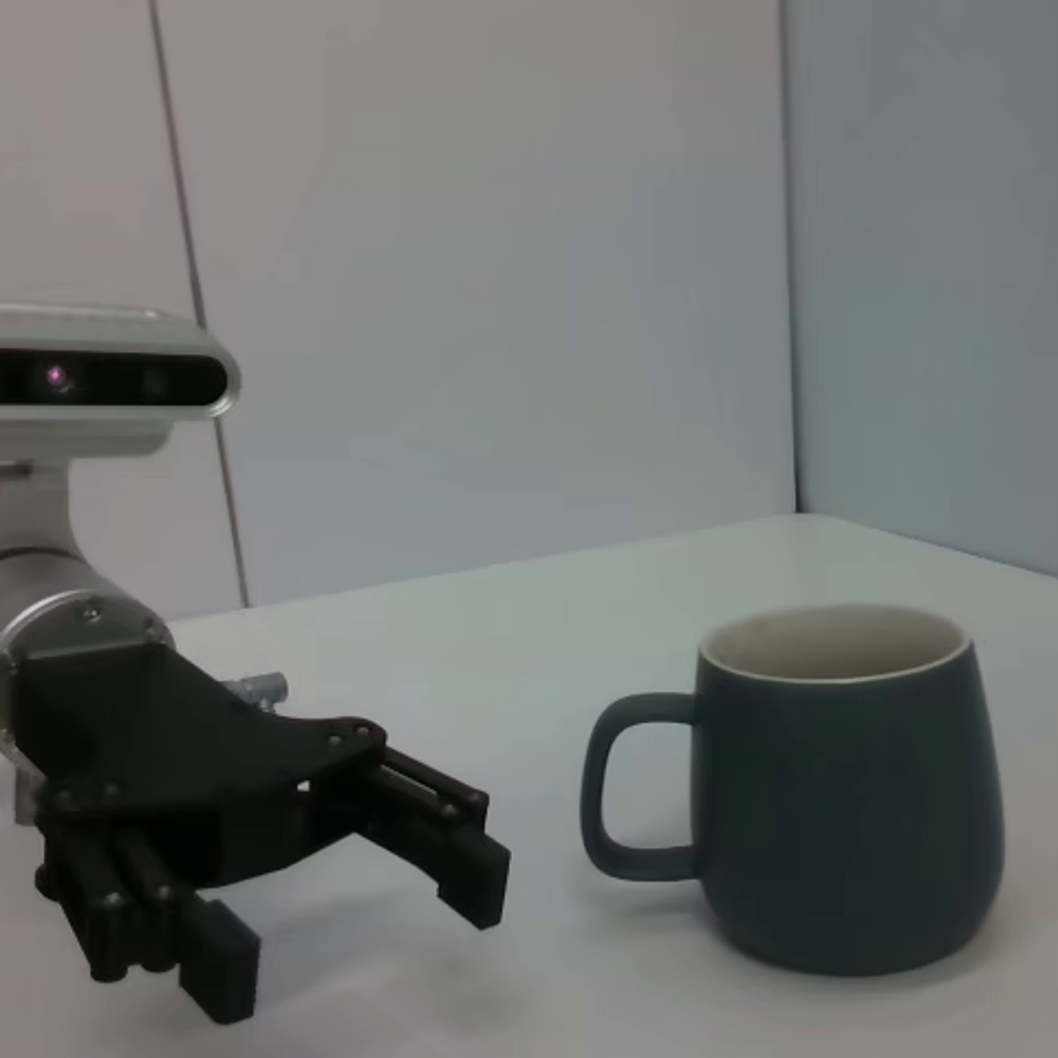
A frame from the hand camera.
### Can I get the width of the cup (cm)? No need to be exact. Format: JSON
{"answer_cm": 12}

